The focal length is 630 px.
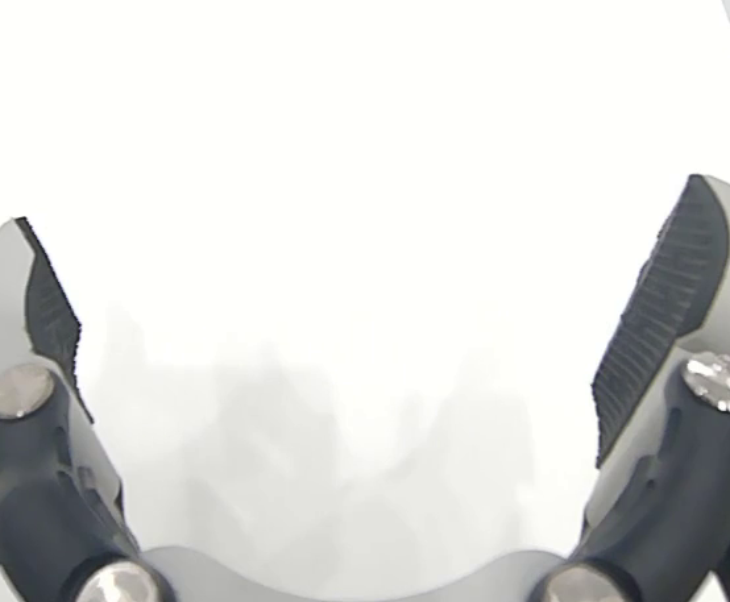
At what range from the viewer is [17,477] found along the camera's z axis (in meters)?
0.080

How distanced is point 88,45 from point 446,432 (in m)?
0.185

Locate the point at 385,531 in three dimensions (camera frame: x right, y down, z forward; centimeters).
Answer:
(0.6, 6.1, 19.7)

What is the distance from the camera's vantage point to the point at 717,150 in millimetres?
253

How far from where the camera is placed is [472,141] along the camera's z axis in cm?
23.9

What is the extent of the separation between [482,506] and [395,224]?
0.291 feet

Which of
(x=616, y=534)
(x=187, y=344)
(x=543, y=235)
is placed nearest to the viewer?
(x=616, y=534)

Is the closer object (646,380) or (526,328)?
(646,380)

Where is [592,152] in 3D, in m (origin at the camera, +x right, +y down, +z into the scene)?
(0.089, -0.057, 0.245)

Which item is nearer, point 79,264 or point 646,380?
point 646,380

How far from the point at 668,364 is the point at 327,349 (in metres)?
0.134

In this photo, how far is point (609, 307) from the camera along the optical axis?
0.742 feet

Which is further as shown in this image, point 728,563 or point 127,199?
point 127,199

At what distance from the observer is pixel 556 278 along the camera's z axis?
226 millimetres

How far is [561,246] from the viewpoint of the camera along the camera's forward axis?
231mm

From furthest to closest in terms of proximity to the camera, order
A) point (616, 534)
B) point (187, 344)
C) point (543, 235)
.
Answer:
point (543, 235)
point (187, 344)
point (616, 534)

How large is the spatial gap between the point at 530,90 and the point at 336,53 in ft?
0.264

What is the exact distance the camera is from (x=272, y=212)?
220 mm

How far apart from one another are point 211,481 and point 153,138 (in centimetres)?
11.1

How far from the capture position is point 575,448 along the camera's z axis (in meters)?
0.210

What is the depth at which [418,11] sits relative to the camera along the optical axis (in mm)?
256

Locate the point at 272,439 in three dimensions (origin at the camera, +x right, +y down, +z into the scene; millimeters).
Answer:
(-26, 38, 200)
